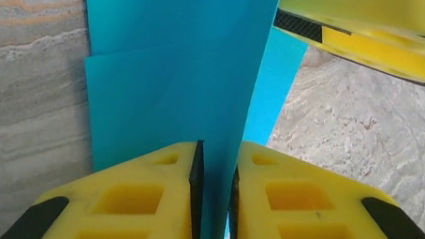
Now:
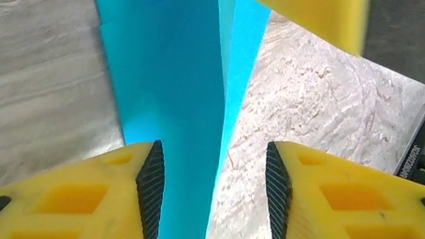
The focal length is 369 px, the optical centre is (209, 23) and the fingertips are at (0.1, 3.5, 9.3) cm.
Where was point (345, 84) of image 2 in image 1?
[396, 137]
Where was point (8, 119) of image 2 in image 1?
[20, 175]
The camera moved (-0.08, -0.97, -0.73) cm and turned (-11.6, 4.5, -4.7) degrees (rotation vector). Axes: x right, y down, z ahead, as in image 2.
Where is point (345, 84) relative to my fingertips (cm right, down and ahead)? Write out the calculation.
Same point in image 1: (396, 137)
Lens distortion: small
With the camera's turn undone = (396, 137) rotated by (11.6, -4.5, 4.7) degrees = (348, 69)
Parallax in y = 69 − 84 = -15 px
Pixels from centre = 69 − 23 = 46 px
Depth = (focal length × move down − pixels from centre × move ahead) ÷ parallax = (369 × (-0.97) − 46 × (-0.73)) ÷ (-15) = (-357.93 − (-33.58)) ÷ (-15) = -324.35 ÷ (-15) = 21.6 cm
Right of the camera = (x − centre x) × depth ÷ focal length = (345 − 209) × 21.6 ÷ 369 = 8.0 cm
Down from the camera = (y − centre y) × depth ÷ focal length = (84 − 23) × 21.6 ÷ 369 = 3.6 cm
Offset = (right, down, depth) − fingertips = (8.0, 3.6, 21.6) − (0.1, 3.5, 9.3) = (7.9, 0.1, 12.3) cm
Between the fingers? no
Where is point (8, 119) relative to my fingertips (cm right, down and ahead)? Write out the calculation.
Same point in image 1: (20, 175)
Lens distortion: small
With the camera's turn undone = (20, 175) rotated by (11.6, -4.5, 4.7) degrees = (-15, 81)
Parallax in y = 81 − 119 = -38 px
Pixels from centre = 81 − 23 = 58 px
Depth = (focal length × move down − pixels from centre × move ahead) ÷ parallax = (369 × (-0.97) − 58 × (-0.73)) ÷ (-38) = (-357.93 − (-42.34)) ÷ (-38) = -315.59 ÷ (-38) = 8.3 cm
Right of the camera = (x − centre x) × depth ÷ focal length = (8 − 209) × 8.3 ÷ 369 = -4.5 cm
Down from the camera = (y − centre y) × depth ÷ focal length = (119 − 23) × 8.3 ÷ 369 = 2.2 cm
Offset = (right, down, depth) − fingertips = (-4.5, 2.2, 8.3) − (0.1, 3.5, 9.3) = (-4.6, -1.3, -1.0) cm
Between the fingers? maybe
